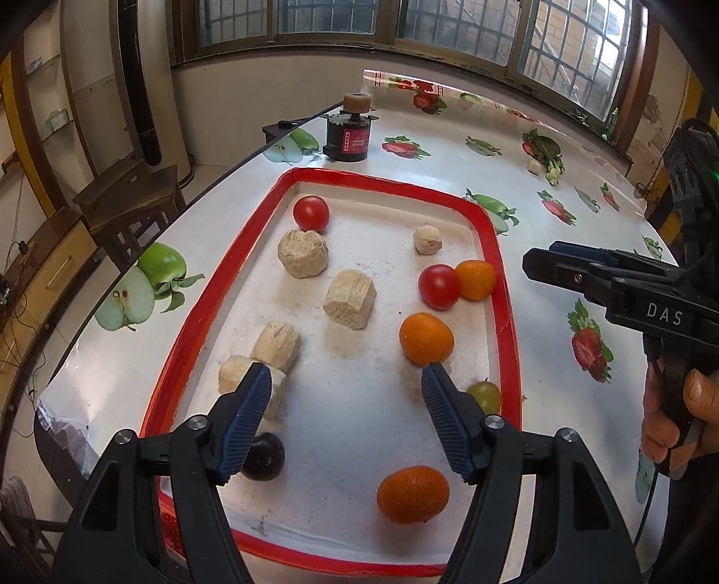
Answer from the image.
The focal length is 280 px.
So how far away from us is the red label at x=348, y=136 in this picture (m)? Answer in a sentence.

Seen from the camera, the red label at x=348, y=136 lies at a depth of 0.307 metres.

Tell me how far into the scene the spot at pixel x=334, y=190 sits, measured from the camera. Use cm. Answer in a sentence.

From where the picture was taken, the spot at pixel x=334, y=190 is about 27.2 centimetres away.

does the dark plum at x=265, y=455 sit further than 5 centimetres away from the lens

yep

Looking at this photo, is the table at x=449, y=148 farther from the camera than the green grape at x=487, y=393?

yep

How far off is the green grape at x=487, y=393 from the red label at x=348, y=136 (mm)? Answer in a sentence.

The green grape at x=487, y=393 lies at a distance from the red label at x=348, y=136 of about 316 millimetres.

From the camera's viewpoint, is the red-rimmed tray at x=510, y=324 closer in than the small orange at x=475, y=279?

yep

